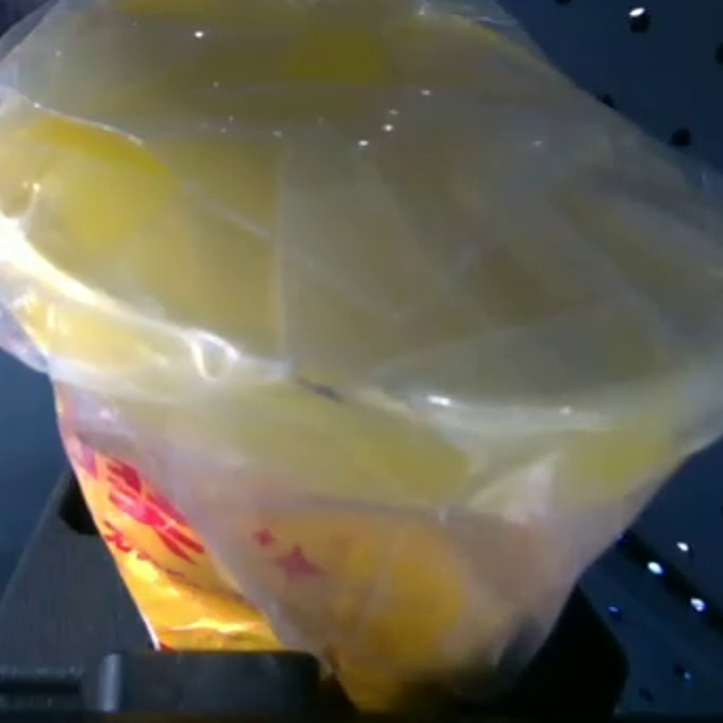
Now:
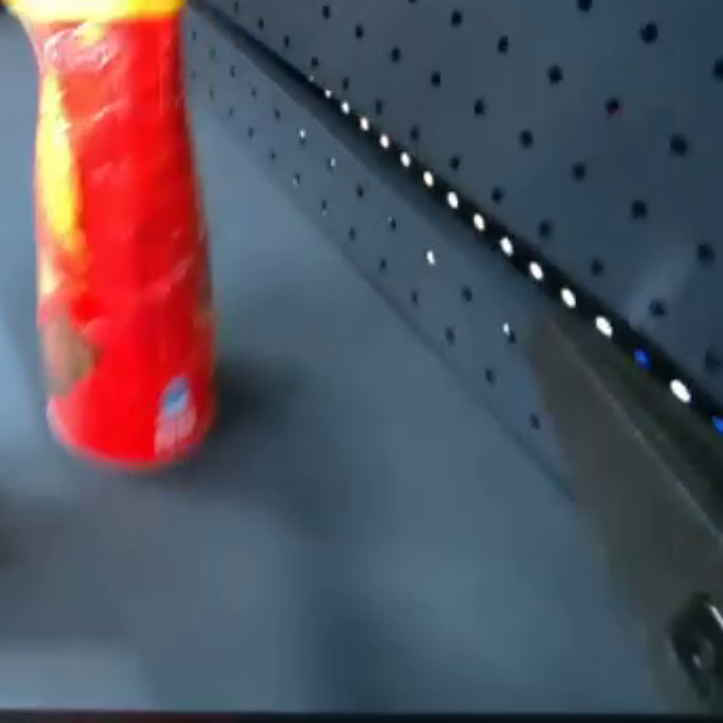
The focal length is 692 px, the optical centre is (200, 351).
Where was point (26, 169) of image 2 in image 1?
out of view
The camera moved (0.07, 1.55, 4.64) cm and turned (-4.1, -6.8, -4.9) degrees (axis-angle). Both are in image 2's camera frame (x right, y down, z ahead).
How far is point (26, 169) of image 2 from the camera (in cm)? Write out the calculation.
In image 1: out of view, so can't triangulate
Depth by eye: about 39.2 cm
